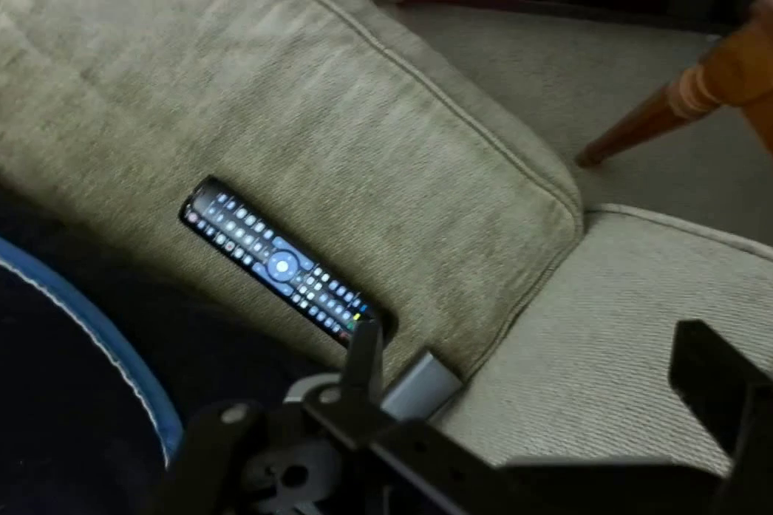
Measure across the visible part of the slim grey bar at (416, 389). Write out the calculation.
Physical size ≈ 5.1 cm
Edge pixels: (401, 375), (439, 410)
Size in pixels = √((439 − 401)² + (410 − 375)²) = 52 px
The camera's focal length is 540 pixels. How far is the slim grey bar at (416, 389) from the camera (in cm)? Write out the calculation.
Depth = focal length × physical size ÷ size in pixels = 540 × 5.1 ÷ 52 = 53.0 cm
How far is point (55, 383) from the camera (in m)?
0.33
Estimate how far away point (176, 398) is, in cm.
35.8
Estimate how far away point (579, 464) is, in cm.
9.7
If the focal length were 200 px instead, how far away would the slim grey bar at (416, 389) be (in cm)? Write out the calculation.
Depth = focal length × physical size ÷ size in pixels = 200 × 5.1 ÷ 52 = 19.6 cm
